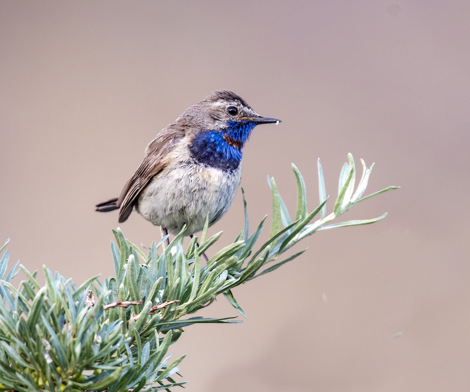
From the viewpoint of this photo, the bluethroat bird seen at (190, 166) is 33.4cm away.
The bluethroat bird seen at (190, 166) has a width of 4.8cm.
